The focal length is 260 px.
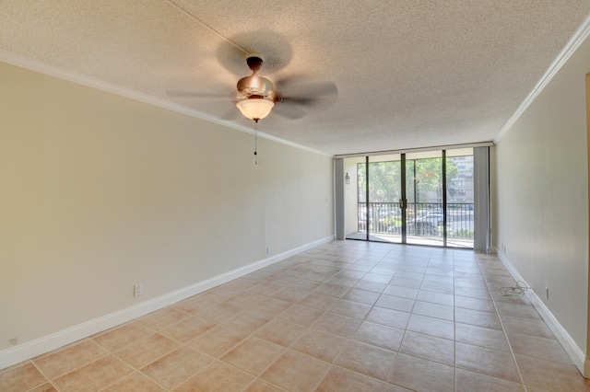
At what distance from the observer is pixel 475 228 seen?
5613 millimetres

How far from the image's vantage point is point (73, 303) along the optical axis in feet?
7.66

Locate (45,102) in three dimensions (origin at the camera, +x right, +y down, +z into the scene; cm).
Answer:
(-206, -77, 219)

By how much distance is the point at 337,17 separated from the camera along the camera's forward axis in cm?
159

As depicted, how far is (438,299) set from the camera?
3158 mm

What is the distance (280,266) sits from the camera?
4648mm

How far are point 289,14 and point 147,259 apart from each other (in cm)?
270

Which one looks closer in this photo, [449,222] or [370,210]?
[449,222]

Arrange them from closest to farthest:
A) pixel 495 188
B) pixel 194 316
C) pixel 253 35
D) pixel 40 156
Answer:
1. pixel 253 35
2. pixel 40 156
3. pixel 194 316
4. pixel 495 188

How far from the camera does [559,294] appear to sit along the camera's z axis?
7.47ft

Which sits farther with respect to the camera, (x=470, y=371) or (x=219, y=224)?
(x=219, y=224)

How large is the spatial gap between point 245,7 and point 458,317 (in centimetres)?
325

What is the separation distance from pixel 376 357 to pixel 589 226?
5.65ft

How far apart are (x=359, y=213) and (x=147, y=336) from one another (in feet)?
22.2

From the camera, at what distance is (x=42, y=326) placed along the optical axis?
2.17 m

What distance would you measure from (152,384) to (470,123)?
4.90 m

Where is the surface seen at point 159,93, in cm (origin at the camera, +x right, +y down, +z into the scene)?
(-142, -108, 278)

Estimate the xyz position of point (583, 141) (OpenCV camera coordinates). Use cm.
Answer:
(199, -38, 183)

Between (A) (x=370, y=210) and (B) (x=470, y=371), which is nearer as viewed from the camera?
(B) (x=470, y=371)

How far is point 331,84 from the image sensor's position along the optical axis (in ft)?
6.92

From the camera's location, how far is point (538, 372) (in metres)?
1.87

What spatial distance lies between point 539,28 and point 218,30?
2075 millimetres

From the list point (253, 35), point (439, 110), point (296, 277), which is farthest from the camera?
point (296, 277)
